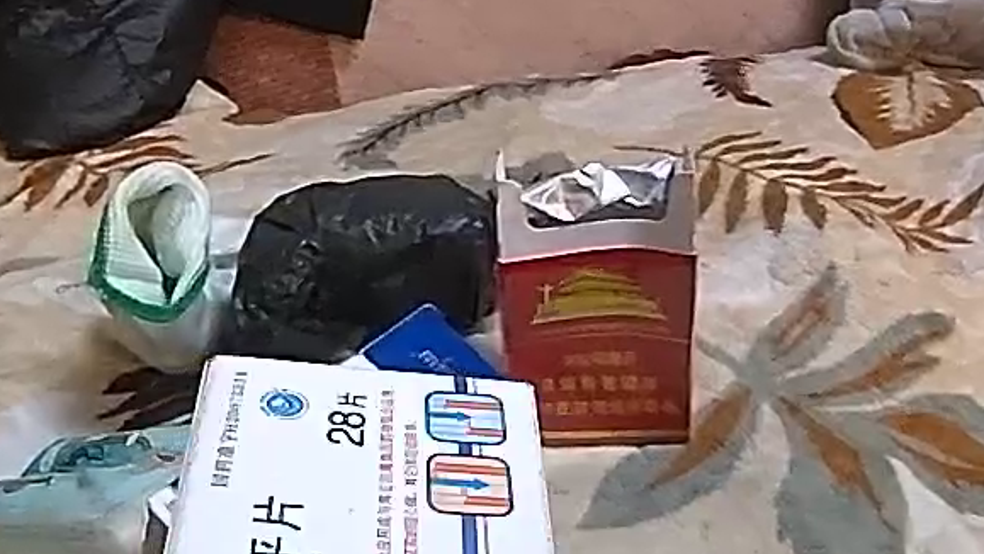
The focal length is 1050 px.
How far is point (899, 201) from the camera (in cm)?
42.8
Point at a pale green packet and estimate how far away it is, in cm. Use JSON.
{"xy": [51, 491], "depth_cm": 24.9}
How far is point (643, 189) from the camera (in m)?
0.263
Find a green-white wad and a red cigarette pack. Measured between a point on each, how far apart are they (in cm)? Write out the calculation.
Green-white wad: at (153, 254), depth ≈ 30.2 cm
Red cigarette pack: at (595, 330), depth ≈ 28.4 cm
Gap across the image ≈ 12.8 cm
Depth gap = 30.2 − 28.4 = 1.8 cm
Straight-line distance = √(gap across the image² + depth gap²) = √(12.8² + 1.8²) = 12.9 cm
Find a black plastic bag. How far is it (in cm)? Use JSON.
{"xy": [357, 262], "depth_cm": 30.5}
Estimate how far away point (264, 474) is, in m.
0.142
